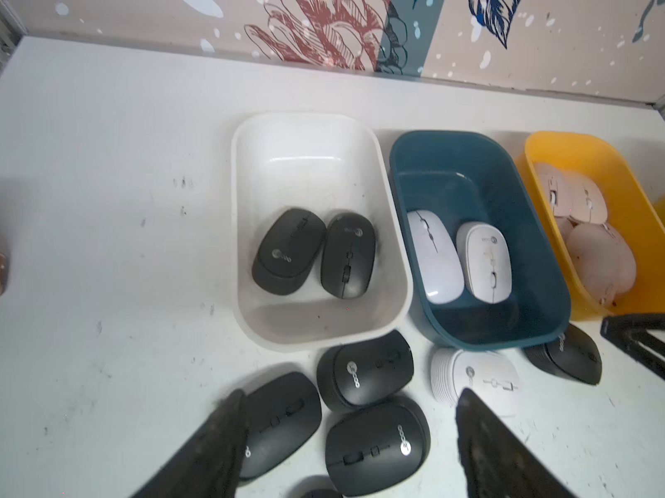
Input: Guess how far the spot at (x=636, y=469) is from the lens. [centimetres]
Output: About 28.2 centimetres
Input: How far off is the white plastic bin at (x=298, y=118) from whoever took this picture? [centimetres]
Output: About 33.2 centimetres
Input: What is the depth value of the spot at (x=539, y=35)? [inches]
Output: About 18.0 inches
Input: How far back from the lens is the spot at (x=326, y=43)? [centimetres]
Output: About 46.5 centimetres
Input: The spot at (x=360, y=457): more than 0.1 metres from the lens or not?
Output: Yep
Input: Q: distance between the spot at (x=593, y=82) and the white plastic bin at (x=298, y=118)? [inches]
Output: About 24.9 inches
